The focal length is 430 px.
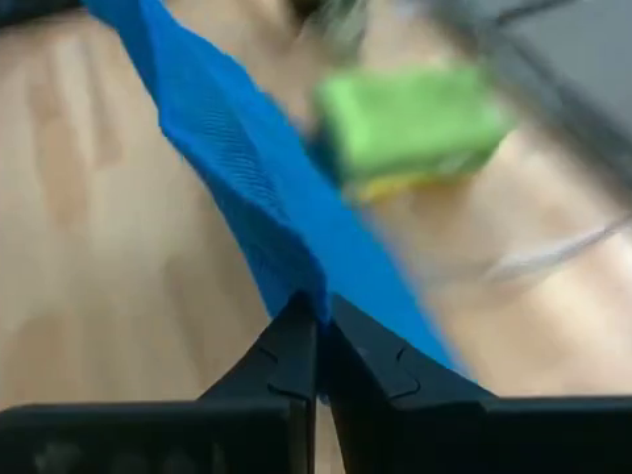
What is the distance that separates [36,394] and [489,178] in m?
0.427

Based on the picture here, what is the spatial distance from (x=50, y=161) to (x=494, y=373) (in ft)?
1.470

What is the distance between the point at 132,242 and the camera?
0.371 meters

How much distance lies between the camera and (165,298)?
34.6 centimetres

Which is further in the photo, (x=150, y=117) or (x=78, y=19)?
(x=78, y=19)

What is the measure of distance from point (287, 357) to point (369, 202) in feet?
1.105

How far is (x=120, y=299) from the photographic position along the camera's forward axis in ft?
1.127

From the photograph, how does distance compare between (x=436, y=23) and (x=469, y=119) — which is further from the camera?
(x=436, y=23)

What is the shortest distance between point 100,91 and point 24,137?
0.096 m

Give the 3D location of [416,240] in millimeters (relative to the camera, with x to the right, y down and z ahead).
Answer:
(87, 3, 383)

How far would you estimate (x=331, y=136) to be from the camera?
36.0cm

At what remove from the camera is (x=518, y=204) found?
40.6cm

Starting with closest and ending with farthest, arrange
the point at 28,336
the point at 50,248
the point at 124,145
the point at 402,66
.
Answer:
1. the point at 28,336
2. the point at 50,248
3. the point at 124,145
4. the point at 402,66

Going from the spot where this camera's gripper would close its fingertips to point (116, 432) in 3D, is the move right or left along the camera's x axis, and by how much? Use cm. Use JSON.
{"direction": "left", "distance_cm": 1.9}

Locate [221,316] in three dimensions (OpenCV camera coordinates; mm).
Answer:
(-76, 64, 340)

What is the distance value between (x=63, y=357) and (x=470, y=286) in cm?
32.9

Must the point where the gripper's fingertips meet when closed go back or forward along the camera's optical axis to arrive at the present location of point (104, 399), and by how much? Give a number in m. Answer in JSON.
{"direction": "forward", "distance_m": 0.194}

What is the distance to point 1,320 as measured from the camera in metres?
0.330

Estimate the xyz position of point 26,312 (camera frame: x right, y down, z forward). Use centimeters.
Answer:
(-23.7, 6.2, 33.4)

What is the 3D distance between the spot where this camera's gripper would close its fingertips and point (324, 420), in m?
0.225

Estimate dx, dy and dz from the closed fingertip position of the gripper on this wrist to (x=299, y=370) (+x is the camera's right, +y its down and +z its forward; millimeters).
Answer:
(-5, 2, -44)

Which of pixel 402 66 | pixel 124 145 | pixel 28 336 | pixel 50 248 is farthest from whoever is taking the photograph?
pixel 402 66

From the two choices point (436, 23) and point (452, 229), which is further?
point (436, 23)

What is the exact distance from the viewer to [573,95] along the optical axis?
0.484m

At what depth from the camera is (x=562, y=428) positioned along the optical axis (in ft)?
0.121

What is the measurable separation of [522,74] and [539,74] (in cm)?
1.9

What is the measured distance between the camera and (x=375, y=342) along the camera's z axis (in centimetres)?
7.7
